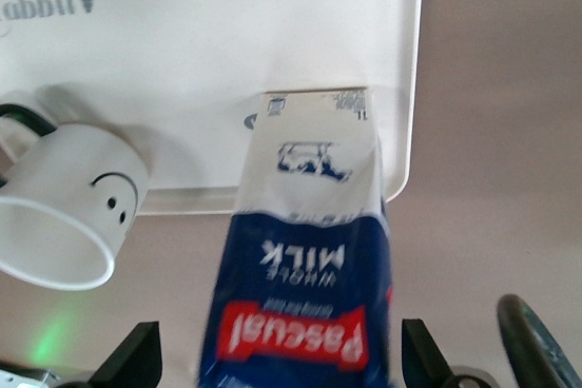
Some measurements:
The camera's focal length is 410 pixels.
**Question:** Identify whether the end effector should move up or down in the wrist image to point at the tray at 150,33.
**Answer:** up

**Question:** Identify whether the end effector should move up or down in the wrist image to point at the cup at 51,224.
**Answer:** up

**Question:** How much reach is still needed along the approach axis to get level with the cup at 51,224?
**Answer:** 5.3 in

